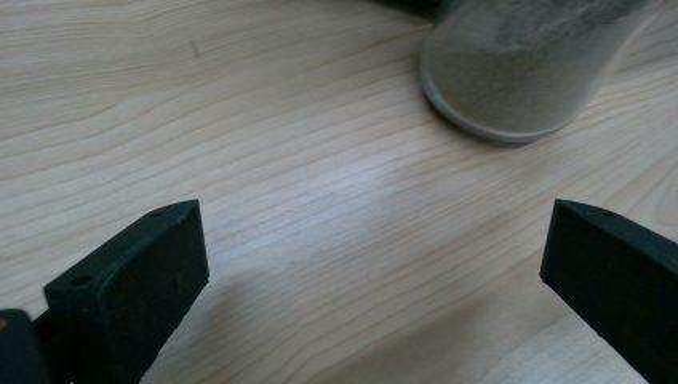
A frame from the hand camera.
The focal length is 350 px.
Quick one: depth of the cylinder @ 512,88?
Roughly 187 mm.
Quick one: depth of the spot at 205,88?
Roughly 225 mm.
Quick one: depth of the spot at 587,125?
Roughly 240 mm.
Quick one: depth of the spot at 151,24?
Roughly 250 mm.
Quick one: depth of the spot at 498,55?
Roughly 177 mm.
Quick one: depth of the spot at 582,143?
Roughly 232 mm.
